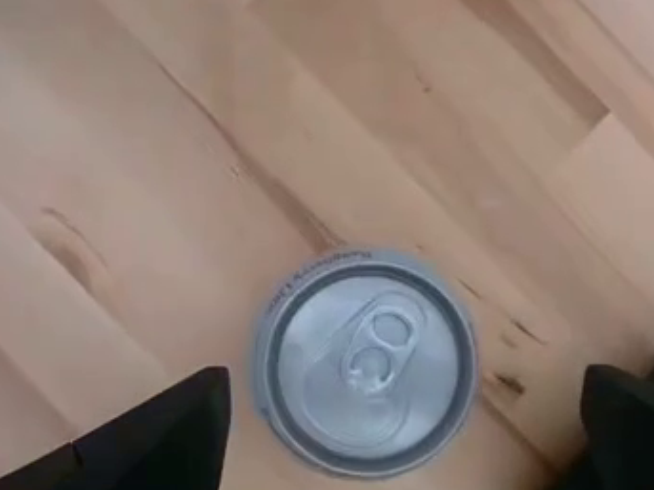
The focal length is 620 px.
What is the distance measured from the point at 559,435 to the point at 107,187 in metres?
0.228

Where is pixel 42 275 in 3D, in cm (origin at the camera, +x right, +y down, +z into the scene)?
(-12.0, 1.3, 26.5)

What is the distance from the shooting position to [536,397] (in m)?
0.269

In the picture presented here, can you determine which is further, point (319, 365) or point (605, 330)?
point (605, 330)

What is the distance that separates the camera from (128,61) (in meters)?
0.276

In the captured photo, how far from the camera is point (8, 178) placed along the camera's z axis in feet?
0.882

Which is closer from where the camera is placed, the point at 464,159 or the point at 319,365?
the point at 319,365

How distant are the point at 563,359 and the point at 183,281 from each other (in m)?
0.173

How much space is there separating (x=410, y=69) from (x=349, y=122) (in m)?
0.038

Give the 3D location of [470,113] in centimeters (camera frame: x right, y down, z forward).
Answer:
(6.6, -6.0, 28.2)

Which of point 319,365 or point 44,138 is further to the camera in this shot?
point 44,138

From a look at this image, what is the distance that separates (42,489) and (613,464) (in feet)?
0.262

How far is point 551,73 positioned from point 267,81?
0.430 ft

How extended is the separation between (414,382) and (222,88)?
180 millimetres

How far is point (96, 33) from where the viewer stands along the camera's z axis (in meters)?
0.277

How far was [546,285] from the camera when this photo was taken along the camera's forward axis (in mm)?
274

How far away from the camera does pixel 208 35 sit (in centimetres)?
27.9

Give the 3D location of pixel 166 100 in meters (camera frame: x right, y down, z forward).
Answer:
(-0.070, -0.063, 0.275)

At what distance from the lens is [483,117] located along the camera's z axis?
11.09 inches

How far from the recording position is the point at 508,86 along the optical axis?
284 mm

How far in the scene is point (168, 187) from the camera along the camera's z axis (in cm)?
27.1
